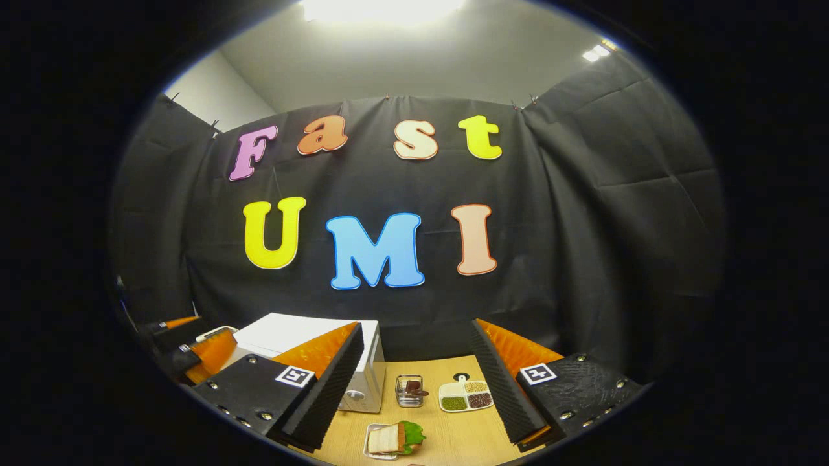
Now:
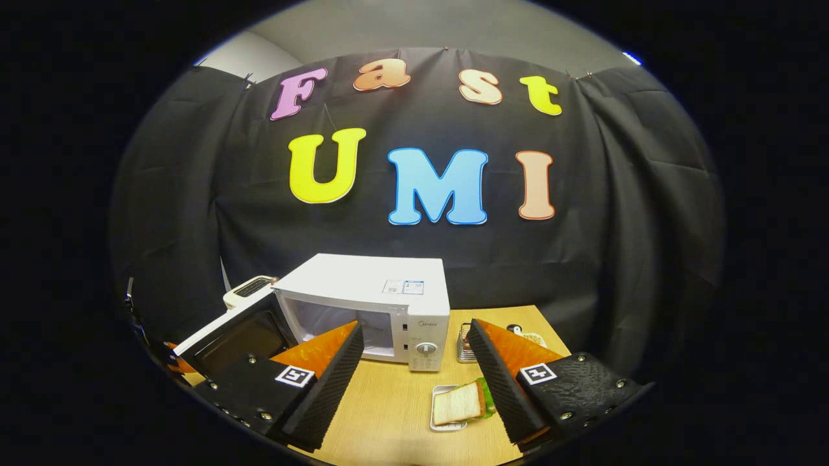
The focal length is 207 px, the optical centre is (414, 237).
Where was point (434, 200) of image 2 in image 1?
[371, 266]
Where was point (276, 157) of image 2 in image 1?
[234, 219]
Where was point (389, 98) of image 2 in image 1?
[328, 161]
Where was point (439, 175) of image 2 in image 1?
[374, 242]
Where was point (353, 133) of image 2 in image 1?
[295, 202]
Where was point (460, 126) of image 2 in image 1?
[393, 188]
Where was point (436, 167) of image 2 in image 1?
[371, 234]
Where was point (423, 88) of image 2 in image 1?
[360, 147]
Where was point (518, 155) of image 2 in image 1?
[453, 212]
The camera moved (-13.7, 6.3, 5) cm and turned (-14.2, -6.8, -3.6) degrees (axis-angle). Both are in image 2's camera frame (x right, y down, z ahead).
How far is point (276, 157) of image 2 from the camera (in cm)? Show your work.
Match in image 1: (234, 219)
Lens distortion: too large to triangulate
Depth ~ 63.3 cm
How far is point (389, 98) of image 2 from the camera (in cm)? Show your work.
Match in image 1: (328, 161)
Lens distortion: too large to triangulate
Depth ~ 58.8 cm
